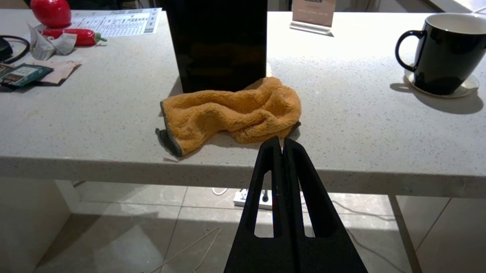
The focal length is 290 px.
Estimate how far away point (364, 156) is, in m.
0.352
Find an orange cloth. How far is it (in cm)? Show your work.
Position in the image: (231, 112)
Edge pixels: (165, 128), (300, 103)
Size in the image = √((300 − 165)² + (128 − 103)²) = 137 px
Physical size ≈ 17.1 cm
Distance from the camera = focal length × physical size ÷ size in the image = 290 × 17.1 ÷ 137 = 36.2 cm
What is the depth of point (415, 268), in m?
1.260
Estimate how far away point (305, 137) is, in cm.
38.0
